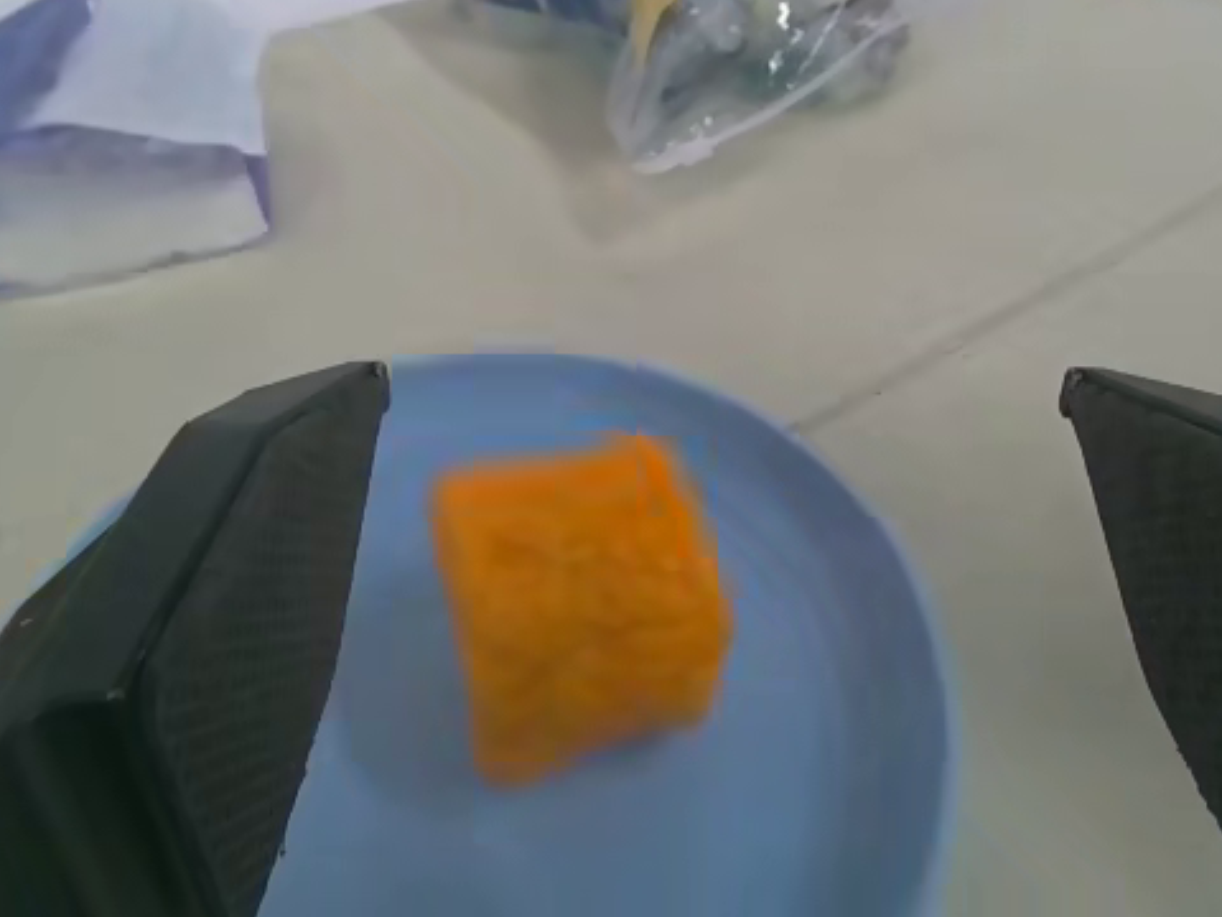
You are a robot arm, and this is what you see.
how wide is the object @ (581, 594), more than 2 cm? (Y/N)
Y.
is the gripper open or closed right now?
it's open
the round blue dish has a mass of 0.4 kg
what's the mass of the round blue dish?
0.4 kg
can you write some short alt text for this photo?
An orange cube-shaped object sits on a round blue plate between two dark gripper fingers.
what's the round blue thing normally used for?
holding or serving food
